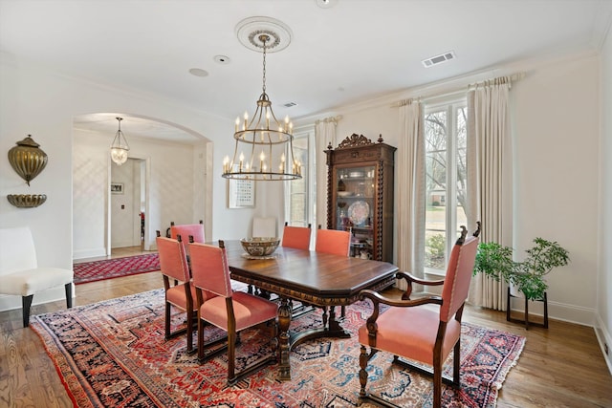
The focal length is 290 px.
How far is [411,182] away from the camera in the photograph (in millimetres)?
3949

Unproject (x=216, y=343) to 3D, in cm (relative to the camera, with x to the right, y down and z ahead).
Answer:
(-78, 121, 250)

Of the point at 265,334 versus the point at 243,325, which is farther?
the point at 265,334

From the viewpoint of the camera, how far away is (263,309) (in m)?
2.17

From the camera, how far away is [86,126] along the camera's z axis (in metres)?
5.94

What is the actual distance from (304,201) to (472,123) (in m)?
2.95

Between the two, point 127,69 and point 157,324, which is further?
point 127,69

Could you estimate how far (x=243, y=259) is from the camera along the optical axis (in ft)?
8.46

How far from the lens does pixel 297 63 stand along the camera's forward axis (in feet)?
10.6

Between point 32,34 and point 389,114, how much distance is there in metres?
4.16

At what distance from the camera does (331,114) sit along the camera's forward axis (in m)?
4.88

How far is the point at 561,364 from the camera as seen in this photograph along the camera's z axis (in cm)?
222

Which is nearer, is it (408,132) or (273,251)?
(273,251)

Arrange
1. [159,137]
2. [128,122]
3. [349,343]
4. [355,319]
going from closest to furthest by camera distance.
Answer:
[349,343]
[355,319]
[128,122]
[159,137]

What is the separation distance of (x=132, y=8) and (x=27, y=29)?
4.01 feet

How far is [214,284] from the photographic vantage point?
2.00 metres

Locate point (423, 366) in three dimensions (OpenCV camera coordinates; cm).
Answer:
(89, 123, 218)

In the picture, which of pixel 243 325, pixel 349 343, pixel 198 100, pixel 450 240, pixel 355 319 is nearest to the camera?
pixel 243 325

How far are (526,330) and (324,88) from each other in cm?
361

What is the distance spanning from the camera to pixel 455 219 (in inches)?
149

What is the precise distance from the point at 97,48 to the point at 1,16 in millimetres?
674

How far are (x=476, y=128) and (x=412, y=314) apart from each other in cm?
259

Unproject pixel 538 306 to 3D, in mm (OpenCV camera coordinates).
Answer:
(2580, 1134, 3180)
